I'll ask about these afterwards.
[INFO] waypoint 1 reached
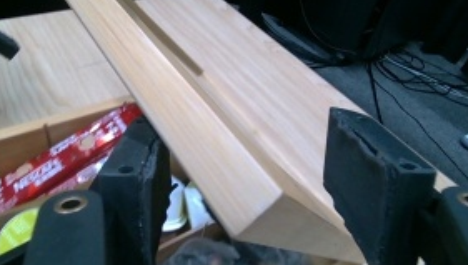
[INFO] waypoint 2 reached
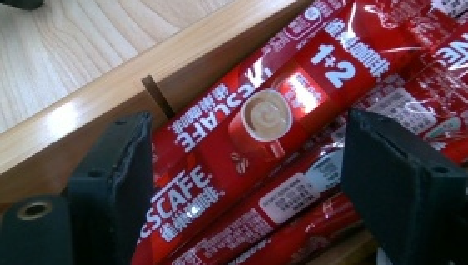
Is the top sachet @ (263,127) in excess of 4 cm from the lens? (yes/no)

Yes

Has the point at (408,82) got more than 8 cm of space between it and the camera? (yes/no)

Yes

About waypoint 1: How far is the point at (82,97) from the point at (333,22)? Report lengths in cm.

147.8 cm

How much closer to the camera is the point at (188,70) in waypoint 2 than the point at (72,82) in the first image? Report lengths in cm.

32.9 cm

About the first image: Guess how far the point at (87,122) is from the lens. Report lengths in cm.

30.8 cm

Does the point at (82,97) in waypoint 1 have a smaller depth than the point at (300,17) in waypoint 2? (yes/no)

No

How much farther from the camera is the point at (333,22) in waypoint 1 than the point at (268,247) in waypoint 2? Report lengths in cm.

155.9 cm

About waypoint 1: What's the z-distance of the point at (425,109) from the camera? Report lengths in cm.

166.3 cm

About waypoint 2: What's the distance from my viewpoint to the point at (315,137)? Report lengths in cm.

10.6 cm

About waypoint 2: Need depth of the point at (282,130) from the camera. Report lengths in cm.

10.3 cm

